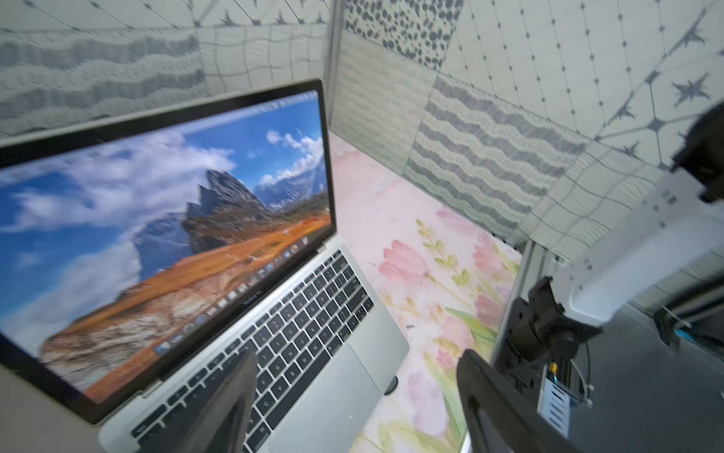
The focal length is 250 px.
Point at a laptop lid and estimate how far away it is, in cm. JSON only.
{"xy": [164, 213], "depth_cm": 20.0}
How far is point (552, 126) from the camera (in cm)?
53.8
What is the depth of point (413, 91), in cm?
68.8
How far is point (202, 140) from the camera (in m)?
0.20
